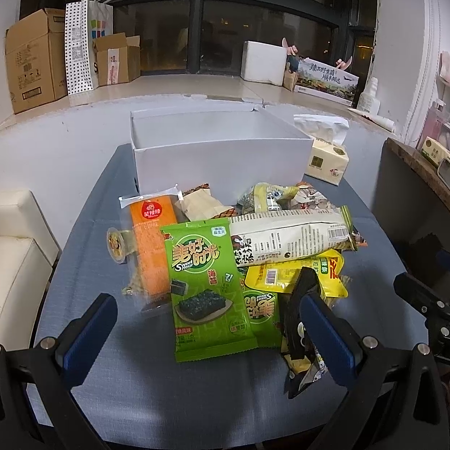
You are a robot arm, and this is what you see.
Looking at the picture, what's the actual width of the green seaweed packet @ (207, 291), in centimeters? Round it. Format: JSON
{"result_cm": 7}

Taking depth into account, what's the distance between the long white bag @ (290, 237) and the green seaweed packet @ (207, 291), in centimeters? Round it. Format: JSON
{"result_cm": 11}

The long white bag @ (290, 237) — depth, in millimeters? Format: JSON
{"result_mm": 245}

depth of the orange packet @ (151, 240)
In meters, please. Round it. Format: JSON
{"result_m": 0.25}

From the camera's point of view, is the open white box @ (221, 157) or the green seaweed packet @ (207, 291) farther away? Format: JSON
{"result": "open white box"}

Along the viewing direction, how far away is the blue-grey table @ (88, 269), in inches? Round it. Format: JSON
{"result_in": 10}

